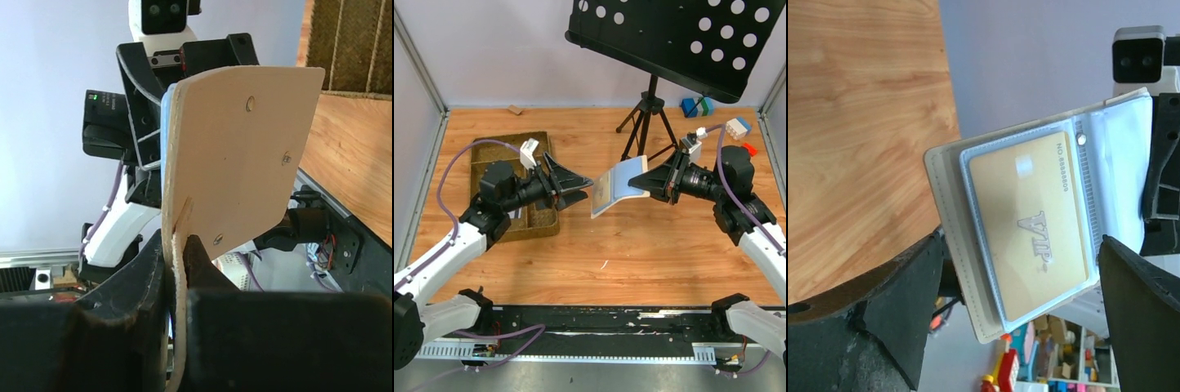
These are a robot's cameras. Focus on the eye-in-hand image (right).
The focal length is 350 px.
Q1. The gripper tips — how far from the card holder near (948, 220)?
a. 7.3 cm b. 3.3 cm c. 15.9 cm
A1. b

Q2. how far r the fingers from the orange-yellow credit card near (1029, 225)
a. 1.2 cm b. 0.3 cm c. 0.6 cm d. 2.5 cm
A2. d

